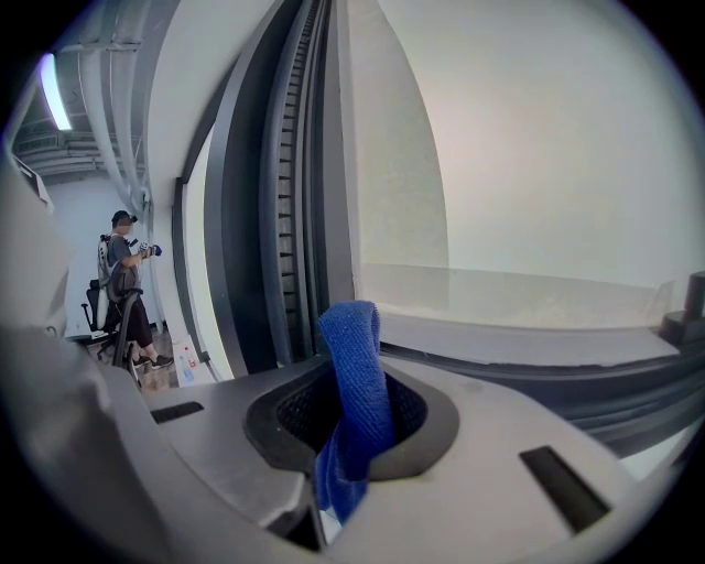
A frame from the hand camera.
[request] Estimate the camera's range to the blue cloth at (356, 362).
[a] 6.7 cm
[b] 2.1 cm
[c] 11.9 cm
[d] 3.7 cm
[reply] a
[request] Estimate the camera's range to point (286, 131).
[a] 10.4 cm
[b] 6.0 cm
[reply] a
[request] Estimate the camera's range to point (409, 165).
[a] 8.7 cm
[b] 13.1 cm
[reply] b
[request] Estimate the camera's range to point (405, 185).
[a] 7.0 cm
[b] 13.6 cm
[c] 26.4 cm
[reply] b
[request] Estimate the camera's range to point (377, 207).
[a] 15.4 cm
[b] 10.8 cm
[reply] a
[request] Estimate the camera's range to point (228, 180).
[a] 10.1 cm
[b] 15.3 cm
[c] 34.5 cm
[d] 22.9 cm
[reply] a
